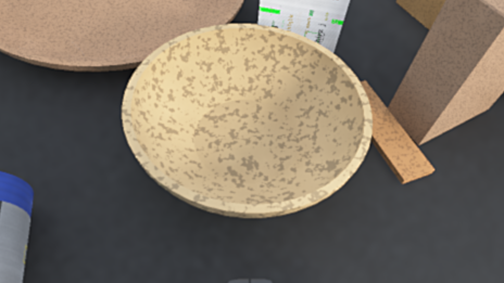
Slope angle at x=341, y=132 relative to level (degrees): 47
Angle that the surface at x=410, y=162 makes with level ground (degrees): 0
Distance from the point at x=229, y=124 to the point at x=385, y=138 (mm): 103
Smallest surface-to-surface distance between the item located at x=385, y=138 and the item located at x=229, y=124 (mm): 23
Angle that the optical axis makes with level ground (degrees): 53
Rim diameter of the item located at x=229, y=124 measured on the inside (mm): 131
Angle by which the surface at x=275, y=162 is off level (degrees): 0
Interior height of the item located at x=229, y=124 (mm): 35
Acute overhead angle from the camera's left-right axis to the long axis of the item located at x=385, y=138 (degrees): 68
